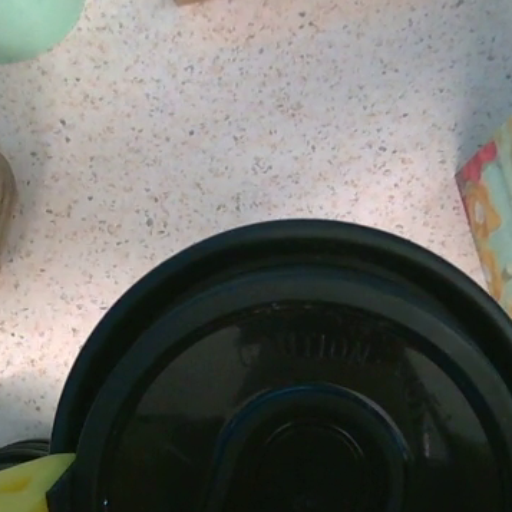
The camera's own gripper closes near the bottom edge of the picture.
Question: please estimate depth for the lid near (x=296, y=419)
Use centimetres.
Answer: 8.4 centimetres

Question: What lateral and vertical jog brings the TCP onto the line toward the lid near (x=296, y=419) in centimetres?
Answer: Left 0.1 centimetres and up 1.6 centimetres

